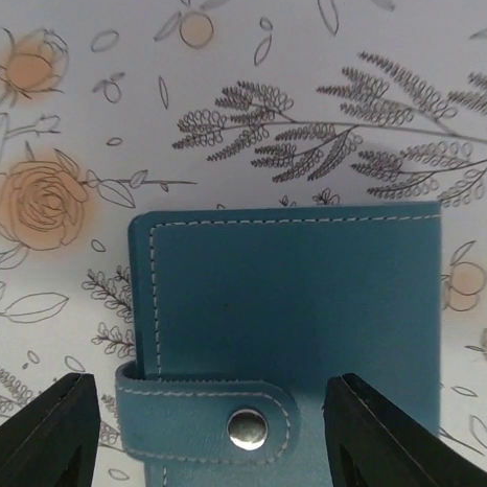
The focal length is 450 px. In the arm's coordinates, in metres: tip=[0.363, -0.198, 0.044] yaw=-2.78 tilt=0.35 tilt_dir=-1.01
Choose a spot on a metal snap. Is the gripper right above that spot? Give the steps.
Metal snap: pixel (247, 423)
Where the gripper would land: (217, 371)
Gap right in the image ≈ 0.007 m
Gap up in the image ≈ -0.011 m
Image right, in the arm's axes = (cos(yaw), sin(yaw)) = (cos(-2.78), sin(-2.78)) = (-0.935, -0.354)
Image up, in the arm's axes = (-sin(yaw), cos(yaw)) = (0.354, -0.935)
Move = gap right * image right + gap up * image up = 0.007 * (-0.935, -0.354) + (-0.011) * (0.354, -0.935) = (-0.010, 0.008) m
Goal = tip + move = (0.363, -0.198) + (-0.010, 0.008) = (0.353, -0.190) m
Distance to move = sqrt((-0.010)^2 + 0.008^2) = 0.013 m
Lined up (within 0.02 m)? 0.013 < 0.02, so yes
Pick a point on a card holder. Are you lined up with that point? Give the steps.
Card holder: pixel (286, 294)
Where the gripper would land: (217, 371)
Gap right in the image ≈ 0.017 m
Gap up in the image ≈ 0.019 m
Image right, in the arm's axes = (cos(yaw), sin(yaw)) = (cos(-2.78), sin(-2.78)) = (-0.935, -0.354)
Image up, in the arm's axes = (-sin(yaw), cos(yaw)) = (0.354, -0.935)
Move = gap right * image right + gap up * image up = 0.017 * (-0.935, -0.354) + 0.019 * (0.354, -0.935) = (-0.009, -0.024) m
Goal = tip + move = (0.363, -0.198) + (-0.009, -0.024) = (0.354, -0.222) m
Distance to move = sqrt((-0.009)^2 + (-0.024)^2) = 0.026 m
Lined up (within 0.02 m)? 0.026 >= 0.02, so no
